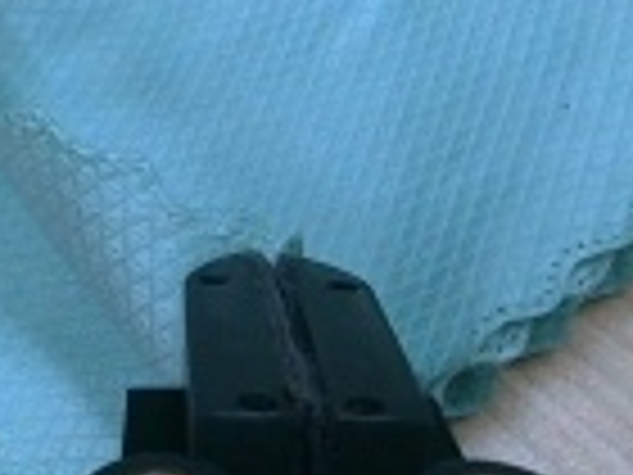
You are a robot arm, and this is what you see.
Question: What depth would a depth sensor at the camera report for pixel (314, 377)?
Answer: 81 mm

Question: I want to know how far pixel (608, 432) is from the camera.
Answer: 125 mm

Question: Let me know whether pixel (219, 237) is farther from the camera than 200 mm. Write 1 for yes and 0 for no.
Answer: 0

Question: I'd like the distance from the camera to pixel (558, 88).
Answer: 136 mm

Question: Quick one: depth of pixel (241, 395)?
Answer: 77 mm

